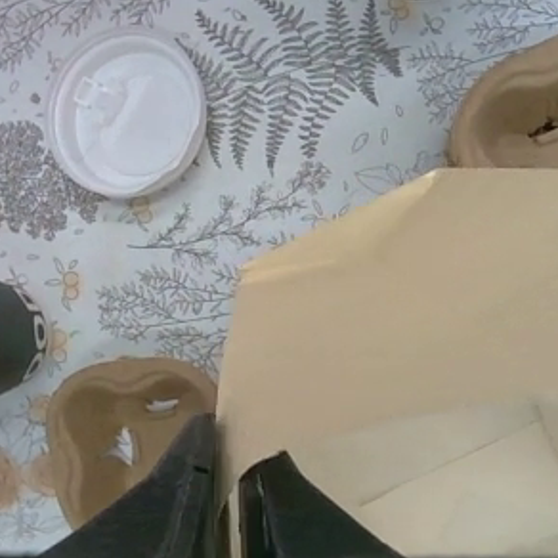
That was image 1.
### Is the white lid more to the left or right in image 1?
Left.

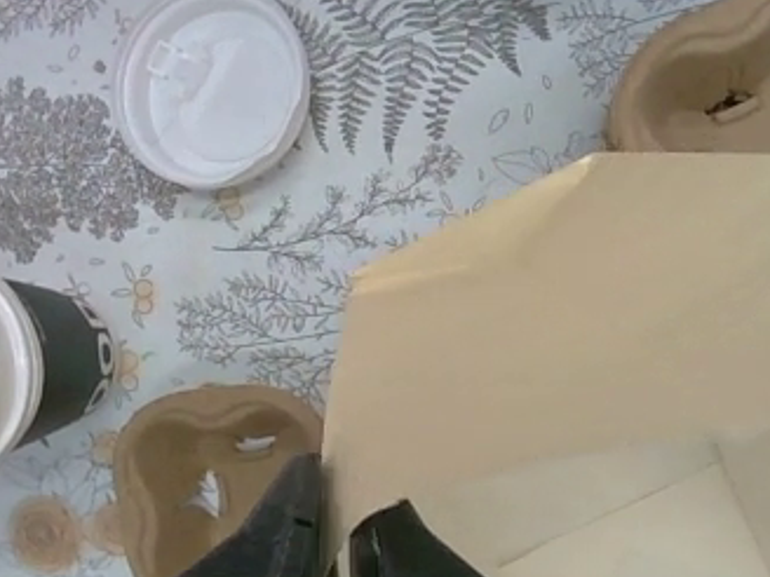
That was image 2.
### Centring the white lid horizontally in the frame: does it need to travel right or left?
Right.

